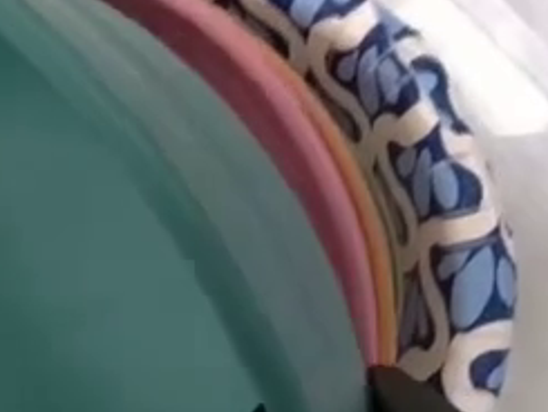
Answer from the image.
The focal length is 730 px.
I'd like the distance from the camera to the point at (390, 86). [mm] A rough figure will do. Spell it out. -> One hundred seventy millimetres
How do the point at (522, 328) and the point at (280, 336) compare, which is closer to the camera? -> The point at (280, 336)
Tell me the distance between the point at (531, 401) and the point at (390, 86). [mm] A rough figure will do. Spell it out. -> One hundred twelve millimetres
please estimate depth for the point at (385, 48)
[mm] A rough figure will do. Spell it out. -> One hundred sixty-nine millimetres
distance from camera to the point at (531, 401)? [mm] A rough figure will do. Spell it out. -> Two hundred sixteen millimetres
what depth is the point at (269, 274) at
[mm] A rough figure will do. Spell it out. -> Seventy-six millimetres
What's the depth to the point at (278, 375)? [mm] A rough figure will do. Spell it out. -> Sixty-nine millimetres
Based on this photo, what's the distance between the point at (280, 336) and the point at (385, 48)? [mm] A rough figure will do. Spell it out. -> One hundred thirteen millimetres
